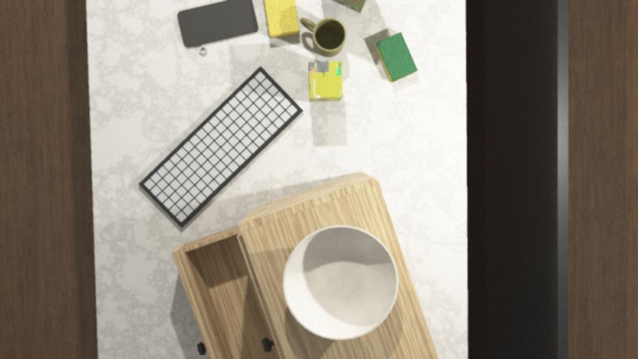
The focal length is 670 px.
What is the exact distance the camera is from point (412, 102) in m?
1.420

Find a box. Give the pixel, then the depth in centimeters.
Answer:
[325, 81], 129.7 centimeters

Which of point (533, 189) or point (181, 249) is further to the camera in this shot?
point (533, 189)

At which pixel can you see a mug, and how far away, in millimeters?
[327, 35], 1405 millimeters

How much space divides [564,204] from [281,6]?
0.689 m

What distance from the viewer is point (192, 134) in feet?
4.591

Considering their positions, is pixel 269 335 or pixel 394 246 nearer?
pixel 394 246

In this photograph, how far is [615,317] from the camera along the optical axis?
2133 millimetres

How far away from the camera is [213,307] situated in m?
1.400

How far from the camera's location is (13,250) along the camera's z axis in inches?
81.99

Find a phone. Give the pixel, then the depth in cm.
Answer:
(217, 22), 139.5 cm

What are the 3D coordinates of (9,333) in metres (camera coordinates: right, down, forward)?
(-0.972, 0.484, 2.094)

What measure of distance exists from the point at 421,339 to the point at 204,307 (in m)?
0.436

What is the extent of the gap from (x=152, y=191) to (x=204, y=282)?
8.62 inches

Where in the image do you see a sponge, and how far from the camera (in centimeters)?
(396, 57), 138.4 centimeters

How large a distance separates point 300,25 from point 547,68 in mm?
513

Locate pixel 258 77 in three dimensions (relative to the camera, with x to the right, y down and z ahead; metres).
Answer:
(-0.127, -0.212, 1.394)

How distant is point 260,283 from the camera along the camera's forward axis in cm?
113.8

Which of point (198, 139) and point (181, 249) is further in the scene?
point (198, 139)

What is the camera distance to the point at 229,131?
1401 millimetres

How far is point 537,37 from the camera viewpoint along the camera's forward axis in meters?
1.391
